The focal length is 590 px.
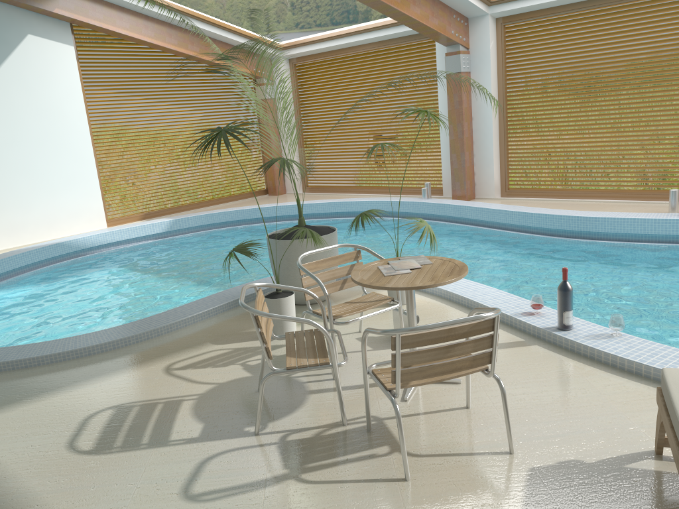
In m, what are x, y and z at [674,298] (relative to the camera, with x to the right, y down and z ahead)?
(3.09, 0.41, 5.43)

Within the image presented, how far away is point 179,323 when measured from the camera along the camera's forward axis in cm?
506

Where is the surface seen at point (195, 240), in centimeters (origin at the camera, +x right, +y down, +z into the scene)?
(-258, -26, 1052)

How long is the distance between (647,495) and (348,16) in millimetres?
17290

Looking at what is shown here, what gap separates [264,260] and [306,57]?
617 centimetres

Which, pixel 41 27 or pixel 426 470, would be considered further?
pixel 41 27

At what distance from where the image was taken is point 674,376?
2545 millimetres

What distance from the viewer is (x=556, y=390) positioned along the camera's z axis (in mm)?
3412

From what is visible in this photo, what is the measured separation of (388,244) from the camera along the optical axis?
8727mm

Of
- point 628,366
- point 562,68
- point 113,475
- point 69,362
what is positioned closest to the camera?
point 113,475

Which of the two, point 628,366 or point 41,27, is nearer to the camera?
point 628,366

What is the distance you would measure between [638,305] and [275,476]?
3.99 m

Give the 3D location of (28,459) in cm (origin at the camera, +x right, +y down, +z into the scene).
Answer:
(-169, 111, 319)

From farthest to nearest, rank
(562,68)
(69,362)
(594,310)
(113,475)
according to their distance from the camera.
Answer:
(562,68)
(594,310)
(69,362)
(113,475)

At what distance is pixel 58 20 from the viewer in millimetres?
10063

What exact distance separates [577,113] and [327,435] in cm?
817

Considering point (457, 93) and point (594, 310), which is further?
point (457, 93)

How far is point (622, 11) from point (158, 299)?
777 centimetres

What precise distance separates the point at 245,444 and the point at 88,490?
78cm

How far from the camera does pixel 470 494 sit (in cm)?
257

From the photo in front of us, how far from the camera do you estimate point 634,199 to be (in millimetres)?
8982

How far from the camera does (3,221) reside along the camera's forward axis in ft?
31.8

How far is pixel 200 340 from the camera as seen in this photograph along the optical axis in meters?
4.74
